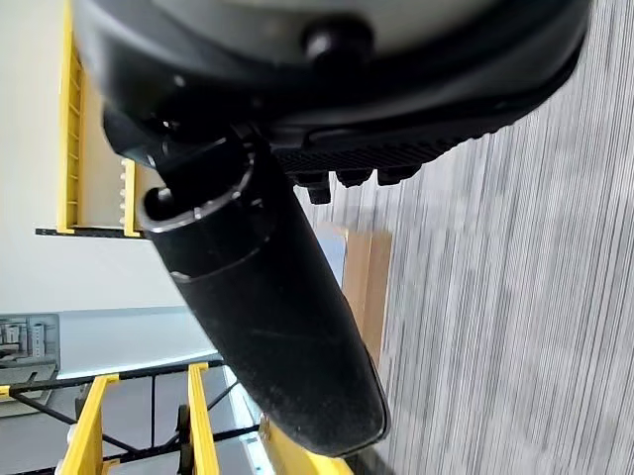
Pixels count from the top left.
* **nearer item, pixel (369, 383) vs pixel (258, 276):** pixel (258, 276)
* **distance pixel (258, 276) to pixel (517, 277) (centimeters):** 72.8
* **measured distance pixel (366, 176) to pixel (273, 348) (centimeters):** 6.7
